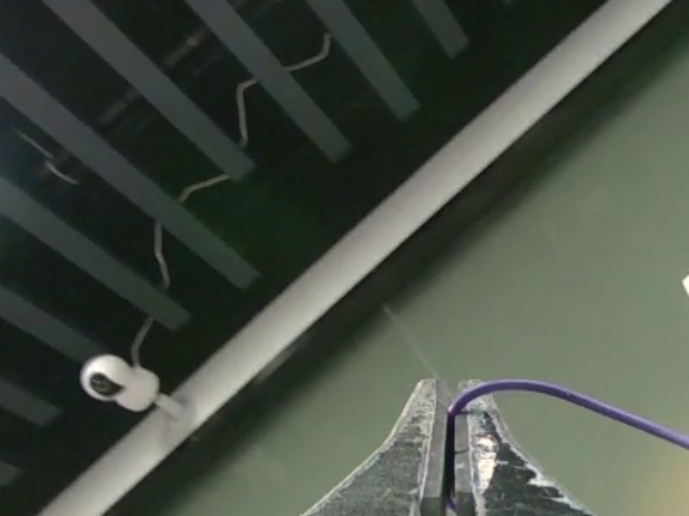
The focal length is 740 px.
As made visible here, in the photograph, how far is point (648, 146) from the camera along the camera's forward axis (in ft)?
4.245

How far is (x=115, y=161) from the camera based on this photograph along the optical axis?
133.1cm

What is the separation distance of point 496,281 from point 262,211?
0.496m

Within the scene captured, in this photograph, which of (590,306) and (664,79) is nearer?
(590,306)

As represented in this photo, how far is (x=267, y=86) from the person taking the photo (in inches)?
53.84

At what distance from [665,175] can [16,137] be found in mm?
1075

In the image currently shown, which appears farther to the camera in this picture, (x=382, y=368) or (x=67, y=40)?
(x=382, y=368)

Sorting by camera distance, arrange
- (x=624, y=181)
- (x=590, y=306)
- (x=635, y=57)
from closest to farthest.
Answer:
(x=590, y=306) < (x=624, y=181) < (x=635, y=57)

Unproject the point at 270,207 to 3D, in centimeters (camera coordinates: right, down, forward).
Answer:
(-14.0, -9.9, 153.9)

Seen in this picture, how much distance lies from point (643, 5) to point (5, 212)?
1.243 meters

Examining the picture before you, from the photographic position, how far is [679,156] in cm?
123.4

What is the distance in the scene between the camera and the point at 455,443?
10.6cm

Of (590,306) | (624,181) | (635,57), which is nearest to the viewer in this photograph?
(590,306)

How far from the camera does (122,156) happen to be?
133.5 cm

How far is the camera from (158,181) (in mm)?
1418

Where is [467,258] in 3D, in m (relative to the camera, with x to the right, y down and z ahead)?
(0.246, 0.002, 1.441)

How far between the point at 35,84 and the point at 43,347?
565mm

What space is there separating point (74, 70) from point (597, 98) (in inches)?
37.06

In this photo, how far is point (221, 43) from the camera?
1318mm

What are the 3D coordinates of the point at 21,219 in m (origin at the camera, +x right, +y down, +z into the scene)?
(-0.530, -0.061, 1.337)

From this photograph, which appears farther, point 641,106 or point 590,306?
point 641,106

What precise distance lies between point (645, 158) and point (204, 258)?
2.847 ft

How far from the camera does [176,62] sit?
131.0 centimetres
